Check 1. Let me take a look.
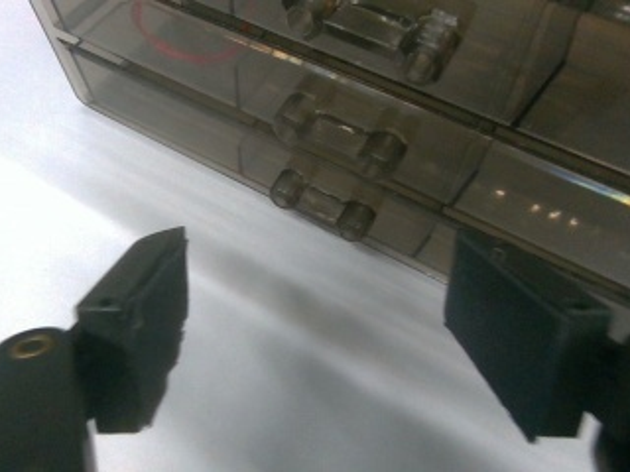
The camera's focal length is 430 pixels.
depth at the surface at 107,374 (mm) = 66
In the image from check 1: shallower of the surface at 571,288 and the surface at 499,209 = surface at 571,288
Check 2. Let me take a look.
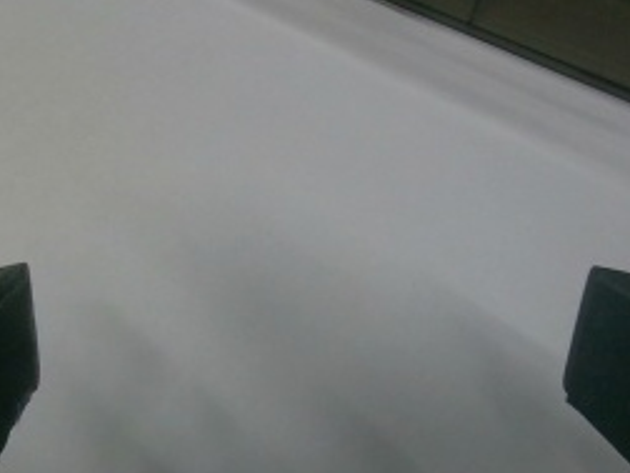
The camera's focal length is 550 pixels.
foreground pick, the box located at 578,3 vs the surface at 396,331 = surface at 396,331
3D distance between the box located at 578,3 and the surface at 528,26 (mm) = 17
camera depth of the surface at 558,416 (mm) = 137
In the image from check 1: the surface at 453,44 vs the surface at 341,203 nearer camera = surface at 453,44
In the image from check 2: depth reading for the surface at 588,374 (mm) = 89
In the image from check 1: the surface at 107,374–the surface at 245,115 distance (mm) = 92
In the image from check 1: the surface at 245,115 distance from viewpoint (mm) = 135
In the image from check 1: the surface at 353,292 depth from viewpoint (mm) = 154
